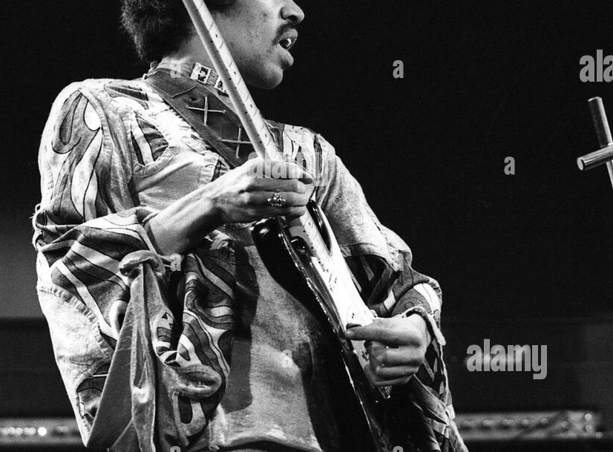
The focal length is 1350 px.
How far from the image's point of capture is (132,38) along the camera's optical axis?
285 centimetres

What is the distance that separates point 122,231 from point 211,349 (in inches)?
10.8

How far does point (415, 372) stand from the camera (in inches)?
102

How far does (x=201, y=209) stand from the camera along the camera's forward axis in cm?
246

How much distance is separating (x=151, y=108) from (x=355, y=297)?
0.54 m

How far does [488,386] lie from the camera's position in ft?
9.72

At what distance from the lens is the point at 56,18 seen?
302 cm

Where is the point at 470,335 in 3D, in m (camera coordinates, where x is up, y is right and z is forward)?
(-0.24, 0.36, 2.97)

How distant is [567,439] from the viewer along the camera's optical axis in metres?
2.96

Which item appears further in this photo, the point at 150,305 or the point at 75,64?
the point at 75,64

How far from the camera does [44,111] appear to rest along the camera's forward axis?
2941 millimetres

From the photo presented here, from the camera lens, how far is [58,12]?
302 centimetres

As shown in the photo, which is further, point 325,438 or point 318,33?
point 318,33

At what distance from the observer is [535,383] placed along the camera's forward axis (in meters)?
2.98

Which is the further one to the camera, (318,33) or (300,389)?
(318,33)

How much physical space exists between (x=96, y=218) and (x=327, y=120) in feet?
2.14

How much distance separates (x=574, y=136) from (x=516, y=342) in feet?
1.58

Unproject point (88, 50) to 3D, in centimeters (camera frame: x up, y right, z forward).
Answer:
(39, -48, 298)

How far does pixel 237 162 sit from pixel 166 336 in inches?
14.8

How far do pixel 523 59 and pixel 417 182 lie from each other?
1.26 feet

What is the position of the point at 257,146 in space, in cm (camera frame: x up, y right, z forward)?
(15, -9, 255)
